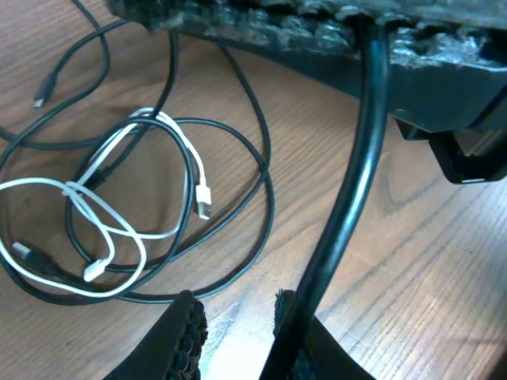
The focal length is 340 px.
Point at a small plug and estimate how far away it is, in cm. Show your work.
Pixel: (204, 194)
Edge pixels: (203, 184), (203, 219)
Apparent size = 219 - 184 = 35 px
Actual size ~ 2.9 cm
Distance from the camera = focal length * actual size / apparent size = 340 * 2.9 / 35 = 28.2 cm
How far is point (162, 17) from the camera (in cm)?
6.5
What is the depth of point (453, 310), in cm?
29.8
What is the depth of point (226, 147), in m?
0.299
